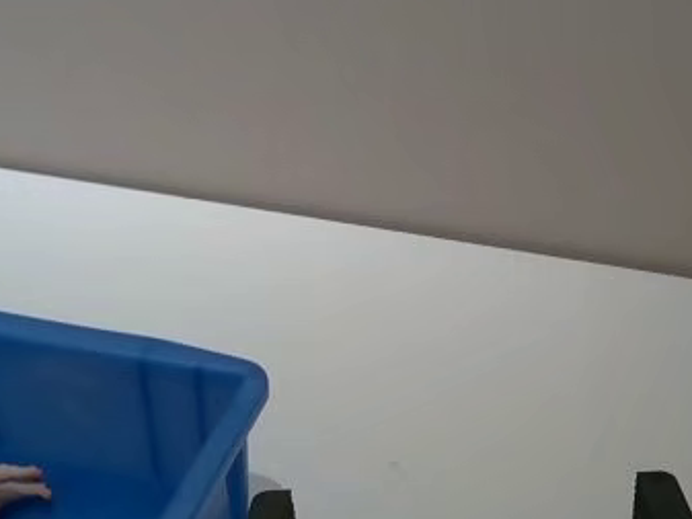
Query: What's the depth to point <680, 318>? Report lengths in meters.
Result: Around 0.484 metres
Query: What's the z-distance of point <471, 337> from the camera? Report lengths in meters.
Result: Around 0.465 metres
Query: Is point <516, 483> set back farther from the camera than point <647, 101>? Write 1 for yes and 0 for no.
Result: 0
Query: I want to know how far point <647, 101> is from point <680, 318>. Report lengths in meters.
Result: Around 0.136 metres
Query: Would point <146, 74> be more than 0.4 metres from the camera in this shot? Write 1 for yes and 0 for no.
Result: 1
